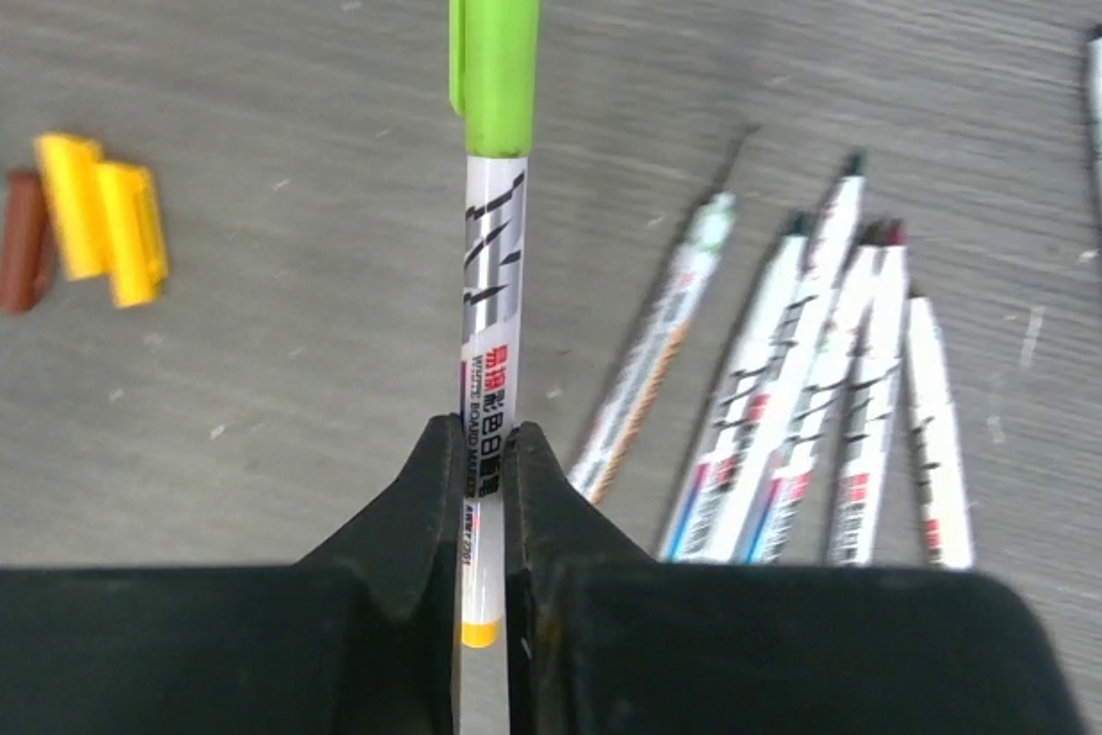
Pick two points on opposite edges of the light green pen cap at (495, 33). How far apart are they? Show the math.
Physical size ≈ 1.3 cm
Edges: (450, 33), (535, 33)
Apparent size = 535 - 450 = 85 px
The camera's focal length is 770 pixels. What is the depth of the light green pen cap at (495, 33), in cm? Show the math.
Depth = focal length × physical size / apparent size = 770 × 1.3 / 85 = 11.8 cm
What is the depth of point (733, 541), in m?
0.214
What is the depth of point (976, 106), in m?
0.197
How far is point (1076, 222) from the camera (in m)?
0.199
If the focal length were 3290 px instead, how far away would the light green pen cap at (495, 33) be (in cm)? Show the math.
Depth = focal length × physical size / apparent size = 3290 × 1.3 / 85 = 50.3 cm
